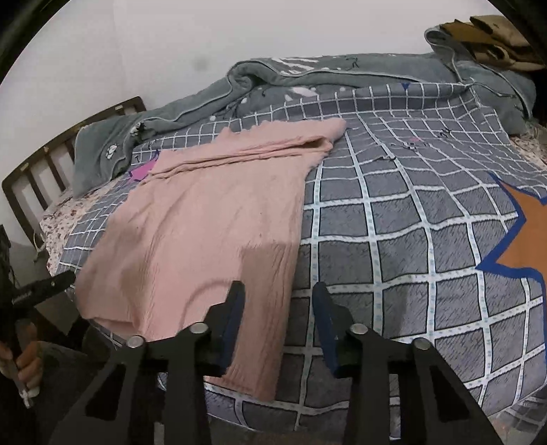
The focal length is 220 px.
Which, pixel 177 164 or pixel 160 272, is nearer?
pixel 160 272

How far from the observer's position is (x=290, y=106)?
47.7 cm

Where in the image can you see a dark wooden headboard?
[44,158]

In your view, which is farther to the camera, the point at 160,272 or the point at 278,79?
the point at 278,79

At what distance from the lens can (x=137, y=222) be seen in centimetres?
24.5

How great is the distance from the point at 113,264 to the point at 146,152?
506 mm

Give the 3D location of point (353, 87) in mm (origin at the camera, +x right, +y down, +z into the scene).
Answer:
(196, -339, 442)

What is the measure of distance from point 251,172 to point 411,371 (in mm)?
255

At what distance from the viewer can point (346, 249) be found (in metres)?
0.142

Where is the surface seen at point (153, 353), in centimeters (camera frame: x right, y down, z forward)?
(-4.4, 4.6, 5.9)

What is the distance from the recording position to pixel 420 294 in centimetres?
10.5

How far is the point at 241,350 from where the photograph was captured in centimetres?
12.2

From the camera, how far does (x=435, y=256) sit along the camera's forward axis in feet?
0.370

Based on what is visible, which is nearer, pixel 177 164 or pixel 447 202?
pixel 447 202

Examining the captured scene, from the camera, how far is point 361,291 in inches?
4.75

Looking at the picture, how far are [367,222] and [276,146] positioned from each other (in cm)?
20.5

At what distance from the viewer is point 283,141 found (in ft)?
1.007
